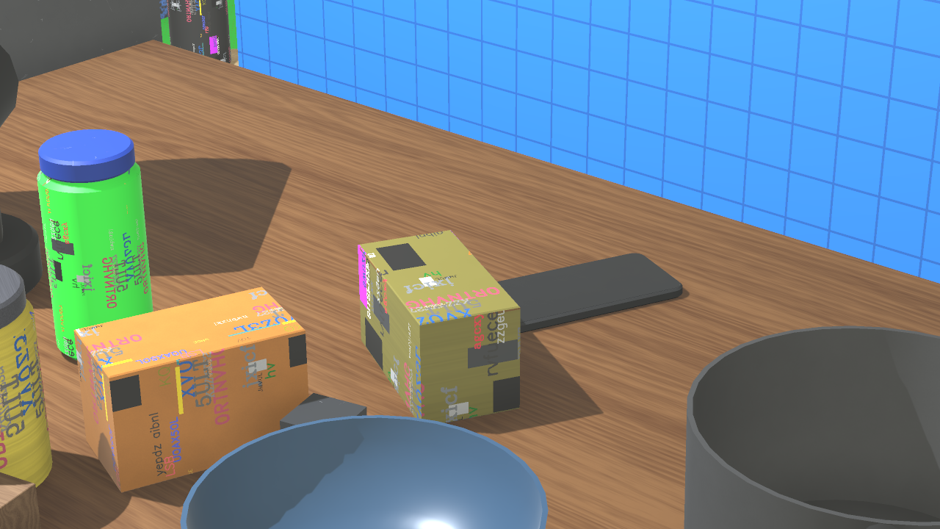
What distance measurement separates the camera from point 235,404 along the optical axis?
1.072 m

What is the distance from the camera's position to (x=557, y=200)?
4.763 feet

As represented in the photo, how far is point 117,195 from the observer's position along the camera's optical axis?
115.3cm

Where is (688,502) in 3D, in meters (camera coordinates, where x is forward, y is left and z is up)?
(0.920, -0.113, -0.123)

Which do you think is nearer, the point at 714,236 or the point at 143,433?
the point at 143,433

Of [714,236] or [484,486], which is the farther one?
[714,236]

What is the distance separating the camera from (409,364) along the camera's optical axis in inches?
44.37

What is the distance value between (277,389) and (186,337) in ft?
0.210

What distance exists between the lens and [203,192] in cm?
147.1

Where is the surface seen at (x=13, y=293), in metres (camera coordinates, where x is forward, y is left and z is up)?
(1.012, 0.259, -0.016)

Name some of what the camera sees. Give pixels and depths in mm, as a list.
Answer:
- jar (93, 231): 1155 mm
- box (440, 327): 1098 mm

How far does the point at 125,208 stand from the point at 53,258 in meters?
0.061

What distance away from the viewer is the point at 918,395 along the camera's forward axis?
100.1 cm

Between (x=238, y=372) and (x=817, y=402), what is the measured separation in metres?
0.340

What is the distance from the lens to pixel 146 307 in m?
1.204

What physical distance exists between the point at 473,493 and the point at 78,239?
33.2cm

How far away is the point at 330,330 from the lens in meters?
1.246

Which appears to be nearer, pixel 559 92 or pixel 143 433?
pixel 143 433
